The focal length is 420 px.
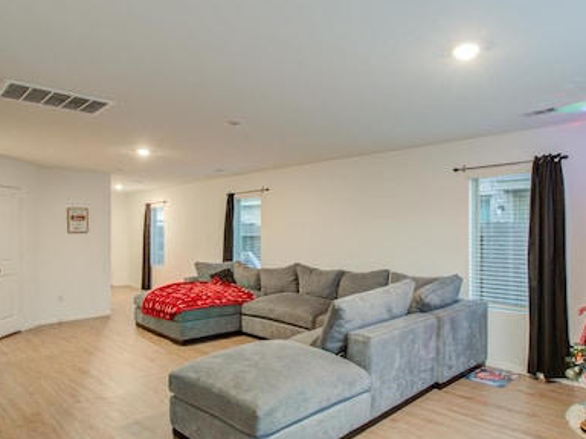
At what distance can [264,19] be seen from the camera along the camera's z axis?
2.07m

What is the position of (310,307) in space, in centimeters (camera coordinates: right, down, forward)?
(23, 111, 528)

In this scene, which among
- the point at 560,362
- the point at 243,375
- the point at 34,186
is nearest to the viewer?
the point at 243,375

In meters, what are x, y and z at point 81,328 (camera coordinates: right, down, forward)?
(-3.15, 1.65, 6.42)

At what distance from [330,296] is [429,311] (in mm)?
1993

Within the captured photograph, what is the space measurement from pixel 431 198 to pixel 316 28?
3.25 meters

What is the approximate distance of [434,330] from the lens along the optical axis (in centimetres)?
366

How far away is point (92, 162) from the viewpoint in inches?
248

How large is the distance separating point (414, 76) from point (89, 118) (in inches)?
111

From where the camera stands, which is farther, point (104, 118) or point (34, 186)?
point (34, 186)

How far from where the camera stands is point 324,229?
6269mm

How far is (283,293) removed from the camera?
244 inches

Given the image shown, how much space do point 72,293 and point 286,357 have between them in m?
5.52

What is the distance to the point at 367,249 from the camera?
5659 mm

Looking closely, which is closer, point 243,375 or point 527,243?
point 243,375

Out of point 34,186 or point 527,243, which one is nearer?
point 527,243

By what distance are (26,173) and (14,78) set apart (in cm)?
407

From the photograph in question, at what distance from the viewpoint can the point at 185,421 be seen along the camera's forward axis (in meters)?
2.82

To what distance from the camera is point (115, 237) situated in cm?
1109

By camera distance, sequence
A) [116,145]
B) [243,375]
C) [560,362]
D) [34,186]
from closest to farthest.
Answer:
[243,375] → [560,362] → [116,145] → [34,186]

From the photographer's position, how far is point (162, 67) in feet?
8.88

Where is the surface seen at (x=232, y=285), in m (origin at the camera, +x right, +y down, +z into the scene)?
(-0.94, 1.06, 6.67)

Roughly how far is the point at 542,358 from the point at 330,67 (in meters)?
3.37
